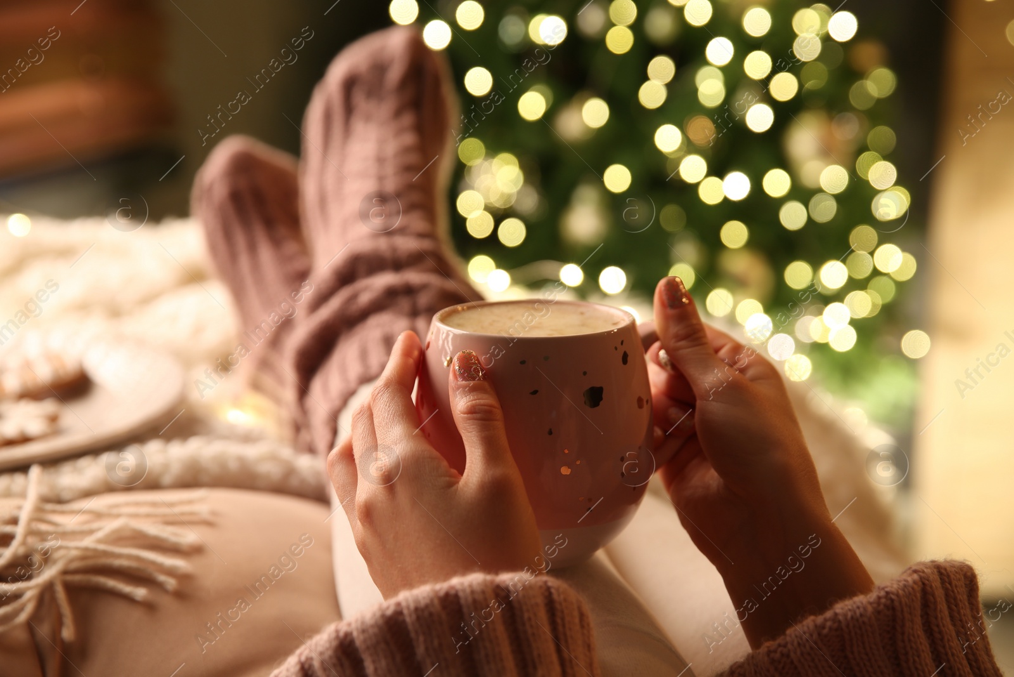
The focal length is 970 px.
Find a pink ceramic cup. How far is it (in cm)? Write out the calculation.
Location: (556, 419)
Opposite edges: (462, 306), (633, 514)
Size in pixels = √((633 - 462)² + (514 - 306)²) = 269 px
Actual size ≈ 10.1 cm
Distance = focal length × actual size / size in pixels = 970 × 10.1 / 269 = 36.4 cm
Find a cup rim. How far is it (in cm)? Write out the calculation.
Location: (530, 302)
Opposite edges: (433, 316), (636, 321)
Size in pixels = √((636 - 433)² + (321 - 316)²) = 203 px
Actual size ≈ 8.0 cm
Distance = focal length × actual size / size in pixels = 970 × 8.0 / 203 = 38.2 cm
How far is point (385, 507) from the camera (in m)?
0.36
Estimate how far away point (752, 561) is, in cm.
42.4
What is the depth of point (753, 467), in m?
0.41
